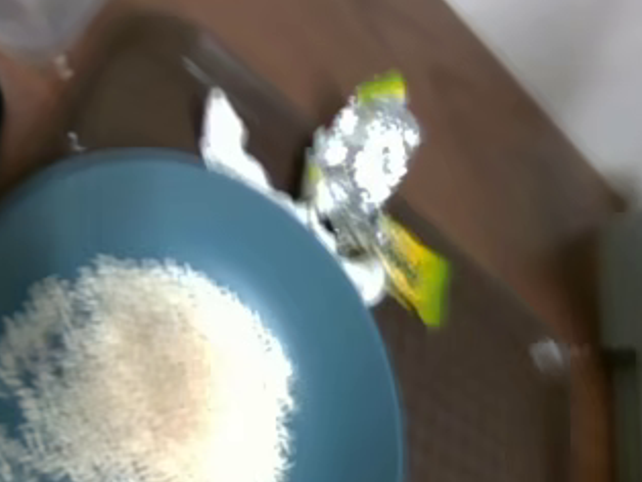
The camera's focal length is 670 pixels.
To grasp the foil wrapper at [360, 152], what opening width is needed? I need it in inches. Around 2.2in, I'd say.
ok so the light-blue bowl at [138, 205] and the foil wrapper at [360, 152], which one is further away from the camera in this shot I'd go with the foil wrapper.
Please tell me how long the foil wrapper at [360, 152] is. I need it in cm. Around 9.6cm long.
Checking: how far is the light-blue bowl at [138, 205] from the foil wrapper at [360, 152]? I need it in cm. Roughly 14.3cm.
